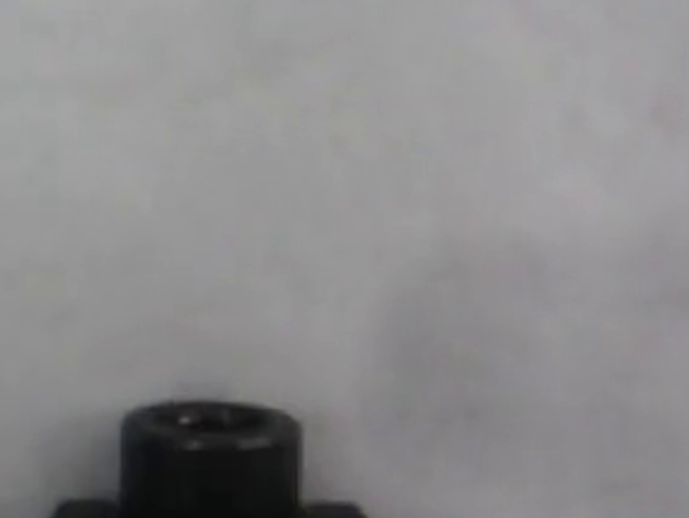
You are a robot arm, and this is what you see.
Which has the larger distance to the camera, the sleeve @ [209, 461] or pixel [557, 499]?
Pixel [557, 499]
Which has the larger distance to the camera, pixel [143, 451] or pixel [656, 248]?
Pixel [656, 248]
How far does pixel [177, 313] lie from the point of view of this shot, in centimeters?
12.1 centimeters
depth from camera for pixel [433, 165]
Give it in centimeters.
12.5 centimeters
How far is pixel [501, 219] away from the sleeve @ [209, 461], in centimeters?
4.2 centimeters
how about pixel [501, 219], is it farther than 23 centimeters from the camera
No
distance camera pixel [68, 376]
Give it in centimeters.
11.9 centimeters
